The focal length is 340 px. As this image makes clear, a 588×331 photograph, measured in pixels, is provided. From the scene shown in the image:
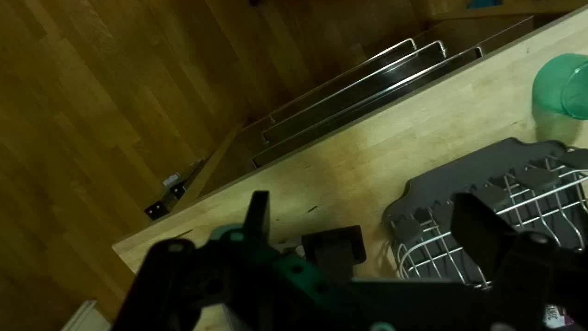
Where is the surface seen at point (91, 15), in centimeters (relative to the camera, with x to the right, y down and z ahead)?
(-79.3, -58.7, 133.9)

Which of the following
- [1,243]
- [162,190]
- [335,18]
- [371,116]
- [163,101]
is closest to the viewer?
[371,116]

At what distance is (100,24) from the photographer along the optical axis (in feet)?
4.428

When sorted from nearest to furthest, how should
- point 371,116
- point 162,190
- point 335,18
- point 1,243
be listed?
point 371,116 < point 335,18 < point 162,190 < point 1,243

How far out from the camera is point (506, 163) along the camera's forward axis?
0.526 metres

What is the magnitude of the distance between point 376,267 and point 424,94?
331 mm

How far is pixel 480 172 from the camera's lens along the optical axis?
0.538 m

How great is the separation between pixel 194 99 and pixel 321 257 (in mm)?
1119

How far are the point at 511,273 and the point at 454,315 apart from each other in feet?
0.069

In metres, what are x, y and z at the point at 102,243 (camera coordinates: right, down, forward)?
(-0.992, 0.404, 1.766)

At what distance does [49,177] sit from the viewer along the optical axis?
162.9cm

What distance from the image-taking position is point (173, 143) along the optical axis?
60.47 inches

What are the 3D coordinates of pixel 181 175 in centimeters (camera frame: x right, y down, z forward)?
(-52.5, 4.6, 159.6)

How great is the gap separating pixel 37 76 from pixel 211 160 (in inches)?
40.18

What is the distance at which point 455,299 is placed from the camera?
8.9 cm

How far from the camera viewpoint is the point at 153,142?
1.537 meters

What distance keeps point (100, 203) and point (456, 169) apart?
1.664 metres

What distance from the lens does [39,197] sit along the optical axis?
5.494 feet

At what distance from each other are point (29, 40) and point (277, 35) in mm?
1007

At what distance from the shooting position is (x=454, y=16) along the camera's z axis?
3.568 feet

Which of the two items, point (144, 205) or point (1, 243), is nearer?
point (144, 205)

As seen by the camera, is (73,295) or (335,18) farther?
(73,295)
